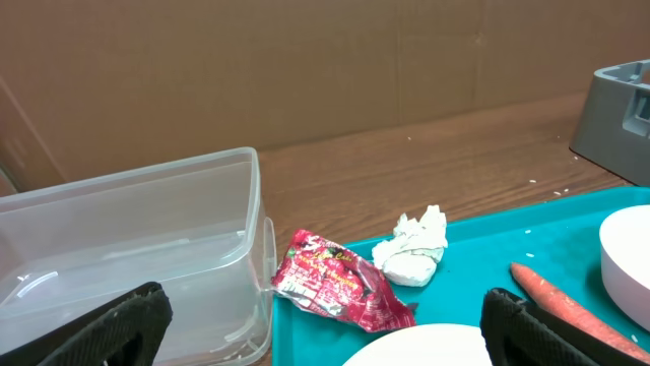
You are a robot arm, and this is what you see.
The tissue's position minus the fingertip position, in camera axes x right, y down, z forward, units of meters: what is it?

(0.077, 0.024, 0.195)

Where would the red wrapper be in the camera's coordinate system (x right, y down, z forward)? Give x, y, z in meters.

(0.012, 0.090, 0.280)

